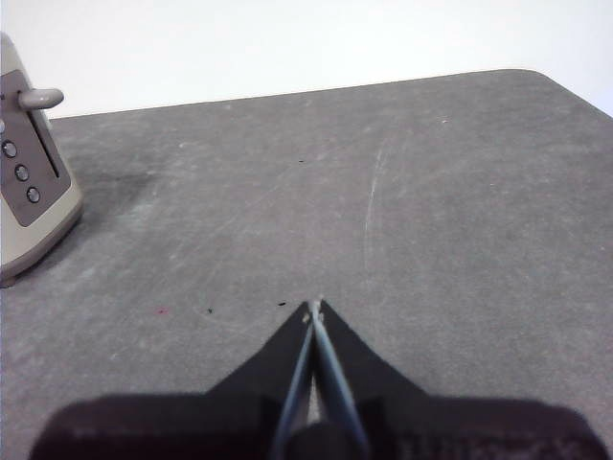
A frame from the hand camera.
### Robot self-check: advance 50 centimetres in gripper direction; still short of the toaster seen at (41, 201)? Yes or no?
no

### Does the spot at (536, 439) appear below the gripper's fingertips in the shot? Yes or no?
yes

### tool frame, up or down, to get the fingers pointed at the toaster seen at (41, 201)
down

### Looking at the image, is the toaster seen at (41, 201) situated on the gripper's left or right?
left

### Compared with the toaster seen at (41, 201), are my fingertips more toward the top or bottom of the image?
bottom

